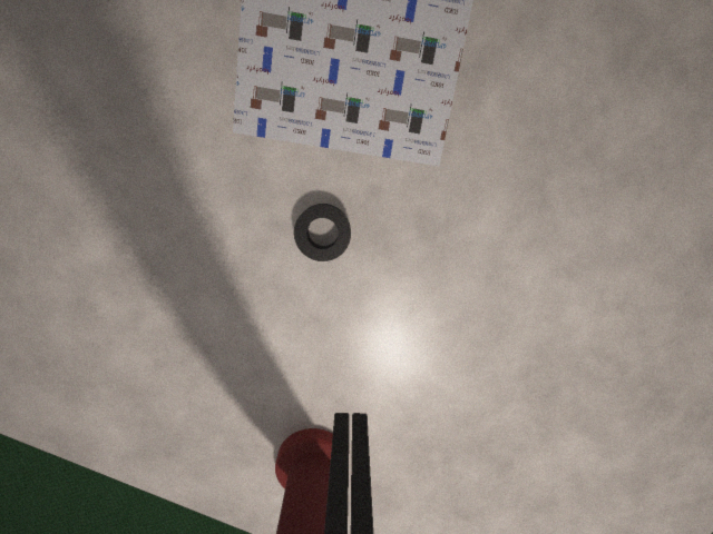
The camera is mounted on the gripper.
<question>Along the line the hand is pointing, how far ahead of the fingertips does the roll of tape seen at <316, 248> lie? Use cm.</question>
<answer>Measured along the approach axis, the fingertips are short of the roll of tape seen at <316, 248> by 28.2cm.</answer>
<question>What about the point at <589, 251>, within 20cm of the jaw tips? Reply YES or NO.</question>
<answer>NO</answer>
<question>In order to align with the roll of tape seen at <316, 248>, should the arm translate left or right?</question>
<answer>To grasp the roll of tape seen at <316, 248>, the jaws have to slide left.</answer>
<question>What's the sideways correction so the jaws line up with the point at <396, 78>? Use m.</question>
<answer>I need to move sideways to line up with the point at <396, 78>, and the move is 0.041m right.</answer>
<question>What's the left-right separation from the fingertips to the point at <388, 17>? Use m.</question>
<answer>The lateral offset of the point at <388, 17> from the gripper fingertips is 0.033m right.</answer>
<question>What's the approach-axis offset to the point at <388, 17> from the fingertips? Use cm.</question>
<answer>The forward distance from the fingertips along the approach axis to the point at <388, 17> is 29.9cm.</answer>
